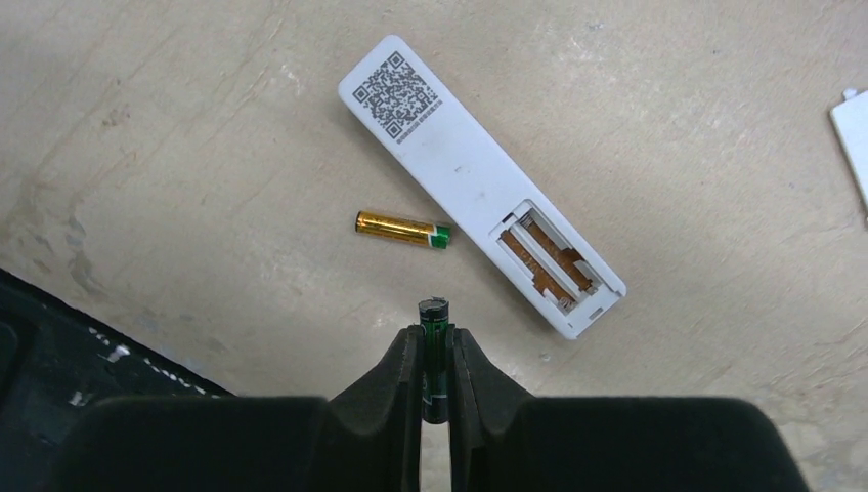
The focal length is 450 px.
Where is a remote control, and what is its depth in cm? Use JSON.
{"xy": [461, 169], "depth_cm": 18.5}
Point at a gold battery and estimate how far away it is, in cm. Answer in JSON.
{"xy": [402, 229], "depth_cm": 20.0}
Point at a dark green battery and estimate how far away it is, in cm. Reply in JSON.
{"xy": [434, 354], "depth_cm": 11.2}
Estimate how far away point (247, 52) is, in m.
0.20
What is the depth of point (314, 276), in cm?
21.3
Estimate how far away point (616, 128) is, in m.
0.20
